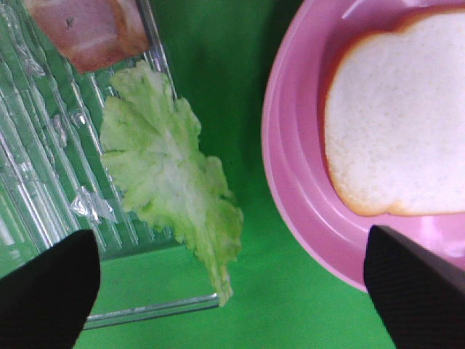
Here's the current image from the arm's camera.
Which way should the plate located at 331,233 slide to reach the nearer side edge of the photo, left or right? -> right
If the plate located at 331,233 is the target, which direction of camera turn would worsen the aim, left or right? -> left
